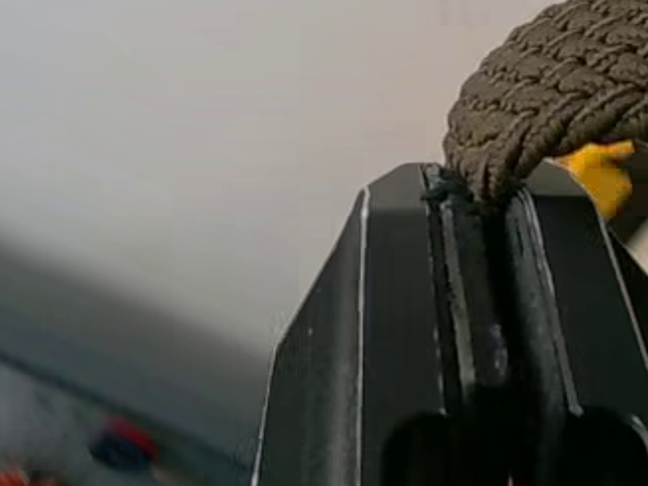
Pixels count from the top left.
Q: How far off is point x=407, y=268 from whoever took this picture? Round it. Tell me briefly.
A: That's 7 cm.
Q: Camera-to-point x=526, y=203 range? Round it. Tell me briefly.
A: 8 cm from the camera.
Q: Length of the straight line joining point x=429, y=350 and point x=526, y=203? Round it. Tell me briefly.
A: roughly 2 cm
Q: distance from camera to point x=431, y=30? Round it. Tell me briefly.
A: About 68 cm.
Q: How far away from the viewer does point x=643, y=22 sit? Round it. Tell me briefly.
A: 7 cm or so.
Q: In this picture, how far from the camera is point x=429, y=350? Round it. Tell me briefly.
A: Depth: 6 cm.
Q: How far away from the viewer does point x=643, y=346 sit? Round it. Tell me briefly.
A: It's roughly 6 cm from the lens.
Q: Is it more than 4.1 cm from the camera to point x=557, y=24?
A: Yes
